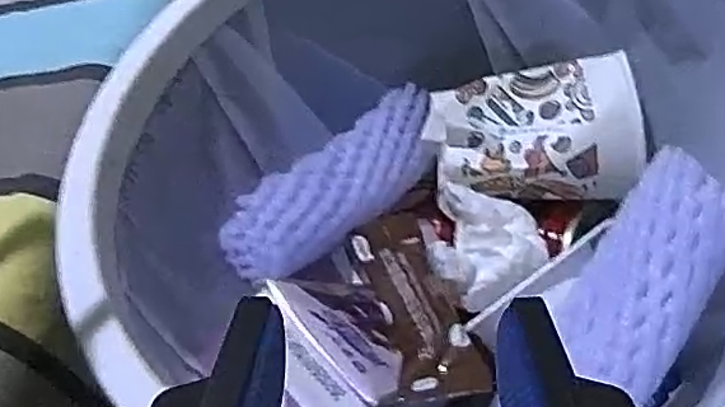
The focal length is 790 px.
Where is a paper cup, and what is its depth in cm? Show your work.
Position in the image: (545, 131)
Opposite edges: (439, 156), (644, 121)
Apparent size = √((644 - 439)² + (156 - 121)²) = 208 px
Actual size ≈ 7.9 cm
Depth = focal length · actual size / apparent size = 790 · 7.9 / 208 = 30.0 cm
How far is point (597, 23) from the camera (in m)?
0.303
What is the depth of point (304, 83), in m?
0.310
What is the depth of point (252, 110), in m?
0.294
